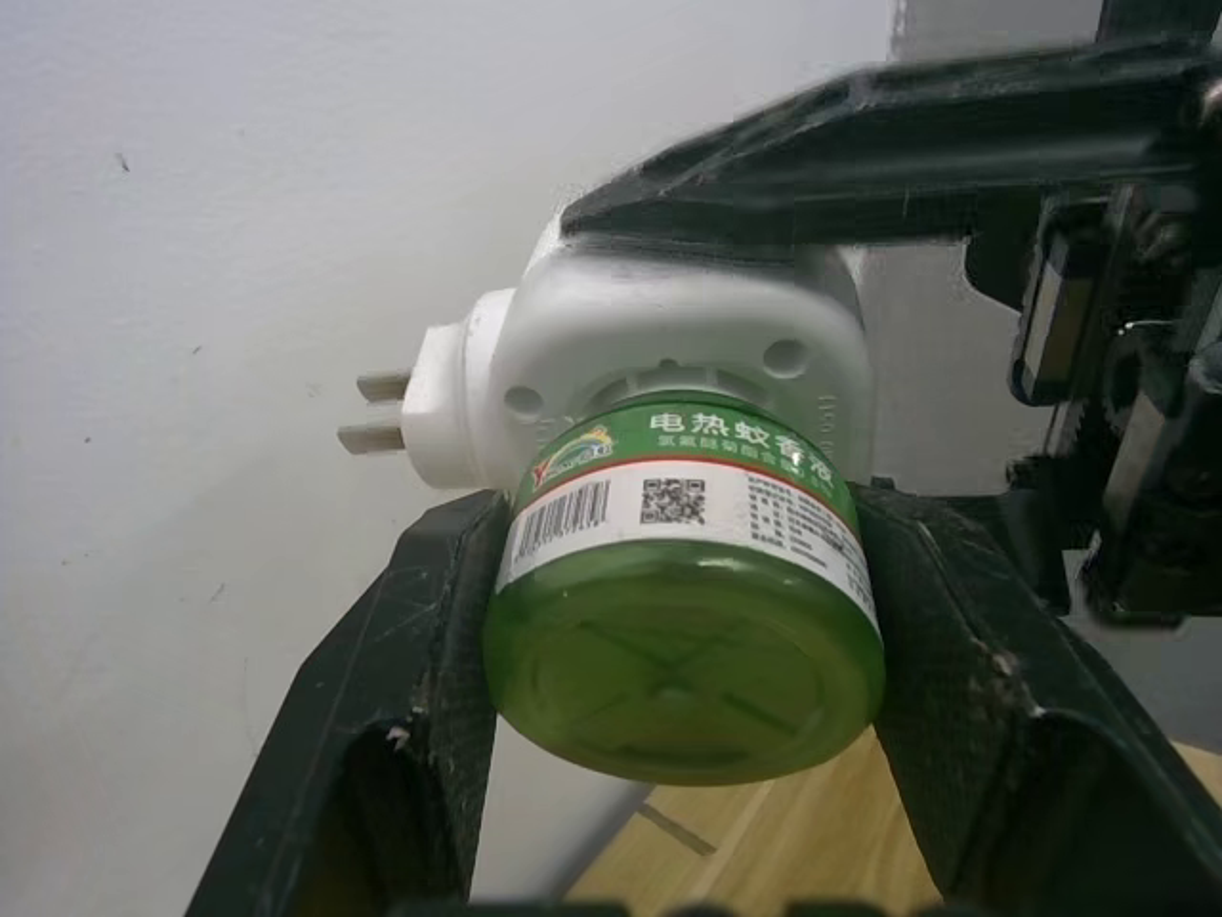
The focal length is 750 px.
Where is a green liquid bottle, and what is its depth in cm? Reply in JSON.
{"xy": [686, 616], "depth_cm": 6.8}
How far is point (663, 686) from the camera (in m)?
0.074
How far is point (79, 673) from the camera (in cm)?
20.4
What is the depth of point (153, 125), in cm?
19.0
